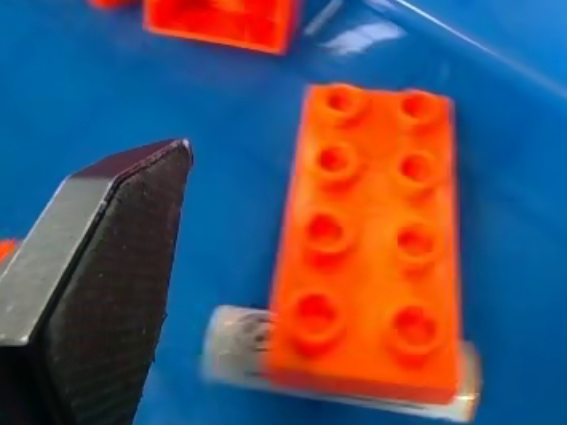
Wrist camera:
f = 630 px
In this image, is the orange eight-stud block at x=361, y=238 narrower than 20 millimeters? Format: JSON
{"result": false}
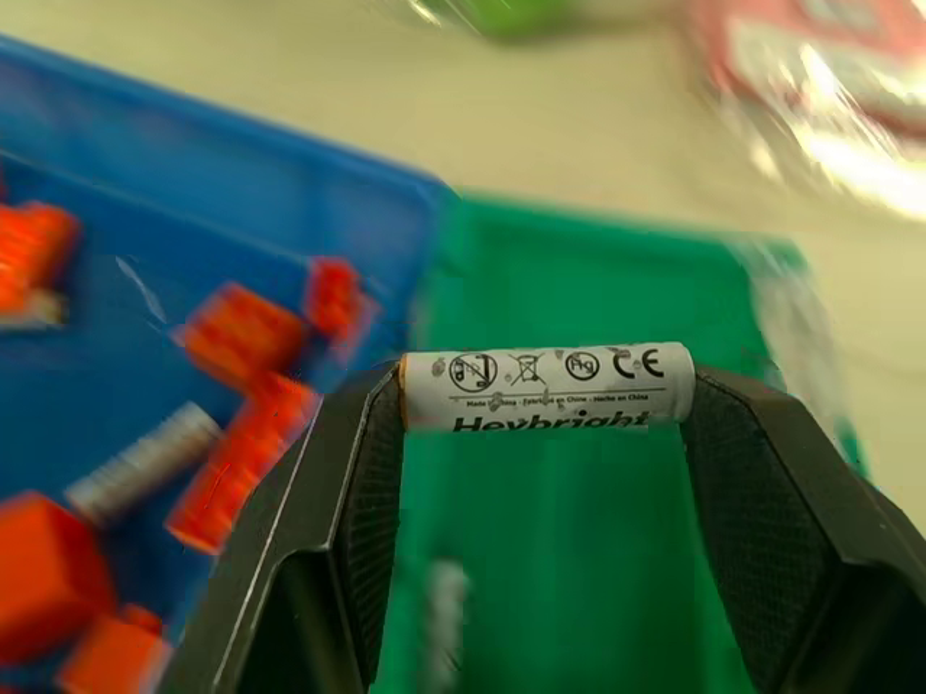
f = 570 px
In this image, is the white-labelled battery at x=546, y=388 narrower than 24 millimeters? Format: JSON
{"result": true}
